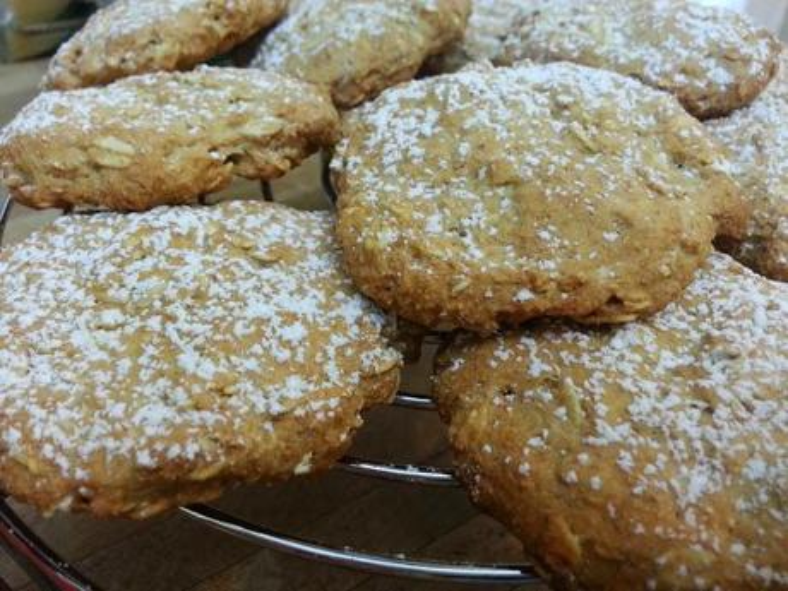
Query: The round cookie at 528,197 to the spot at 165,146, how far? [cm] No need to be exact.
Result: They're about 7 cm apart.
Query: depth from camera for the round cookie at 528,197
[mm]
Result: Somewhere near 217 mm.
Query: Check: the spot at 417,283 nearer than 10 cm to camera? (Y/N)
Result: N.
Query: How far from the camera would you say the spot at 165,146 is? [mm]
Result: About 238 mm.
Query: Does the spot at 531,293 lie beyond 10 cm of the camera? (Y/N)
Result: Y.
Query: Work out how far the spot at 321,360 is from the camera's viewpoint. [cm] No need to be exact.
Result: Roughly 21 cm from the viewpoint.
